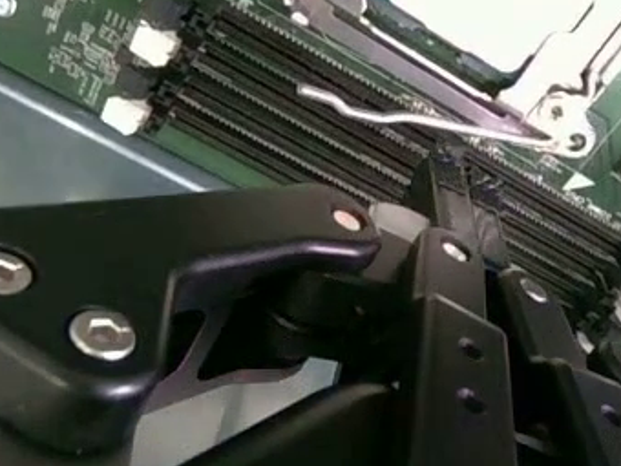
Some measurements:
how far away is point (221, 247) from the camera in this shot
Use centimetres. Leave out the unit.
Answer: 9.4
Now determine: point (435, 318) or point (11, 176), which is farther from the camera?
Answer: point (11, 176)
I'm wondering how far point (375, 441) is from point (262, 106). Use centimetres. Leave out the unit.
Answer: 13.1
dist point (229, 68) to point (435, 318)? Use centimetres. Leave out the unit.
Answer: 11.6
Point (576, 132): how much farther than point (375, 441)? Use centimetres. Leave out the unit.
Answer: 11.0
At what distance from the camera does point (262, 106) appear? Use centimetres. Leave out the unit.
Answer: 19.6
